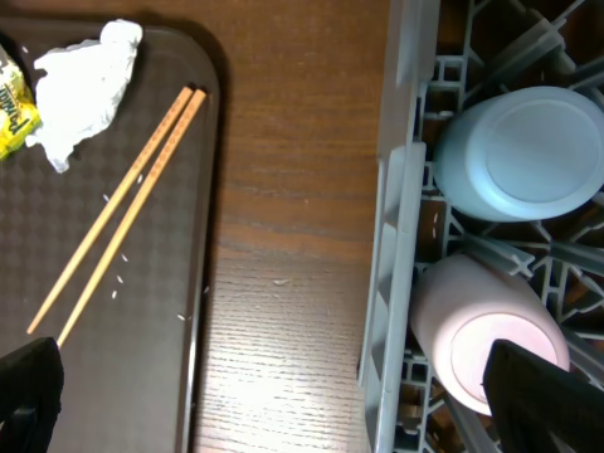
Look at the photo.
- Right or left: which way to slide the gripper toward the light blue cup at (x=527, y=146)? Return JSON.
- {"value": "right"}
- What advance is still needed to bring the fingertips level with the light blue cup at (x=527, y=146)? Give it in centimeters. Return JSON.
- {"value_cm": 9.9}
